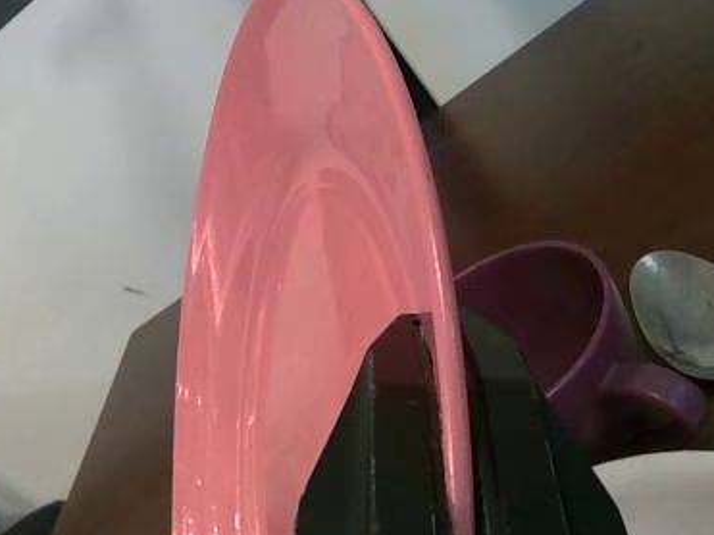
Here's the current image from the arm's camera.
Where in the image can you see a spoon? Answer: (711, 331)
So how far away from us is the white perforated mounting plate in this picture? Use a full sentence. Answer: I don't see the white perforated mounting plate anywhere in the frame.
